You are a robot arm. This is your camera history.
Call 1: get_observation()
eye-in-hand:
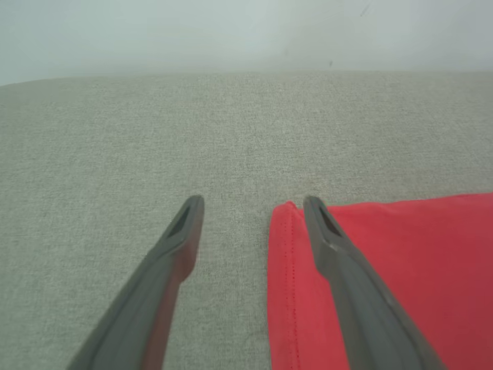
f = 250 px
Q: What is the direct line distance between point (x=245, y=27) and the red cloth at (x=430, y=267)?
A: 41.2 centimeters
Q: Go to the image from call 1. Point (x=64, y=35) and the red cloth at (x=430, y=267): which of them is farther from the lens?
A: point (x=64, y=35)
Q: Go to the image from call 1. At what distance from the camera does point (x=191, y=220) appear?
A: 9.1 centimeters
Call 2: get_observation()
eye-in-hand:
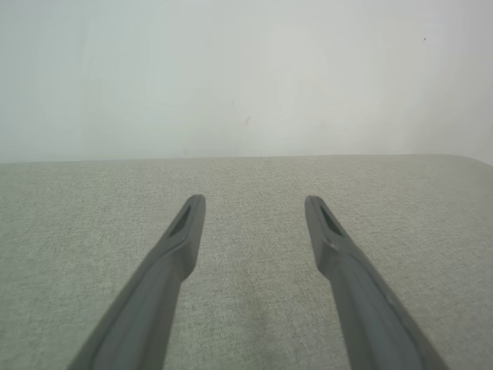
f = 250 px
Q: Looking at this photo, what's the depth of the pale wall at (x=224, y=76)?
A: 45.4 centimeters
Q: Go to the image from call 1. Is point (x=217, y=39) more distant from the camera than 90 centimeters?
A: no
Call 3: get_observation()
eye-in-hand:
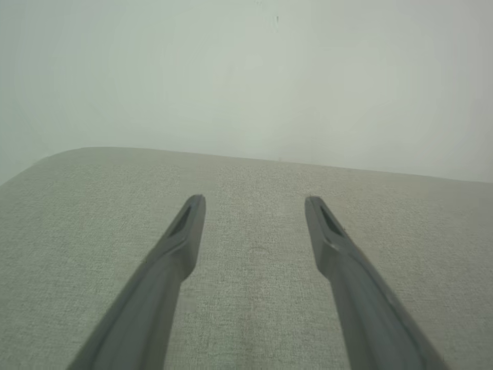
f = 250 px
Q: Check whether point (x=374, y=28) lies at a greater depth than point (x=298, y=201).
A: yes
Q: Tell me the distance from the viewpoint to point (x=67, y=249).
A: 23.6 centimeters
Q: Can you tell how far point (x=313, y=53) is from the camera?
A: 54.5 centimeters
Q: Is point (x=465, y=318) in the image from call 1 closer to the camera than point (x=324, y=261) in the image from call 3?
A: no
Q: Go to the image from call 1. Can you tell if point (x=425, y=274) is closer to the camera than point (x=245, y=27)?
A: yes
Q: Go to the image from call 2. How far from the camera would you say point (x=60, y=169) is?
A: 26.5 centimeters
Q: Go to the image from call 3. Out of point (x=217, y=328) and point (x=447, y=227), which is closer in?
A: point (x=217, y=328)
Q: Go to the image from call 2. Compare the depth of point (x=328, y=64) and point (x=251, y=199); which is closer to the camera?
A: point (x=251, y=199)
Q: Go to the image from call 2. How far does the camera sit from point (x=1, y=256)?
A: 15.1 centimeters
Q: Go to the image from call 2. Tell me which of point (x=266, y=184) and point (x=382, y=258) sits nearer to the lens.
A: point (x=382, y=258)
